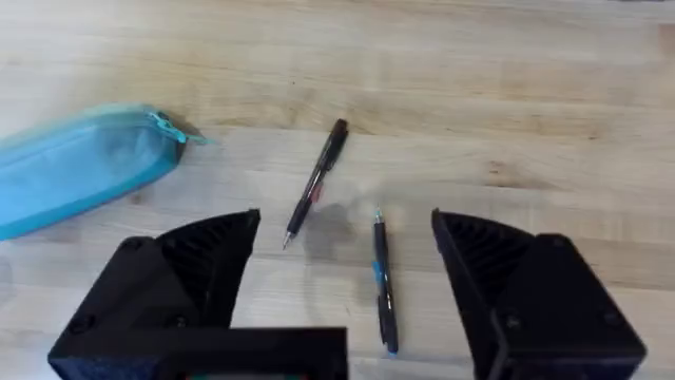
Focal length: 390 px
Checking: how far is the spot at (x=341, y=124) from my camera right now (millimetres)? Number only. 398
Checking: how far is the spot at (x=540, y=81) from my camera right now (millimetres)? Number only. 403
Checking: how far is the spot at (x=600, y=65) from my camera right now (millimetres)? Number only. 402
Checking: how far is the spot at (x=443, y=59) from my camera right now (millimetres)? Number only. 409
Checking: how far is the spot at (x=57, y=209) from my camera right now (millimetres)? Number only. 381
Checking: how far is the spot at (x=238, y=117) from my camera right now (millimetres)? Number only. 413
